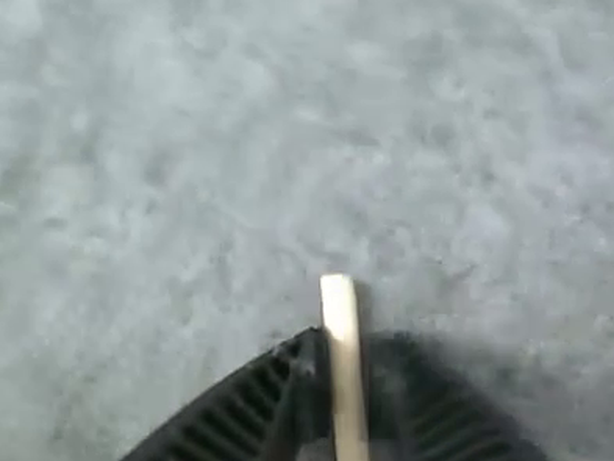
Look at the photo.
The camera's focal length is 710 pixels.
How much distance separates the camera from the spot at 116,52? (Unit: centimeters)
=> 15.0 cm
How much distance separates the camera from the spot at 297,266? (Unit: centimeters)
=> 14.1 cm
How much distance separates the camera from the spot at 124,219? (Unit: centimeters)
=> 14.7 cm
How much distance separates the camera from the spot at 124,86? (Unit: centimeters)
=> 14.9 cm
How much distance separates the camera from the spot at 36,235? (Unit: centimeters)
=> 14.9 cm
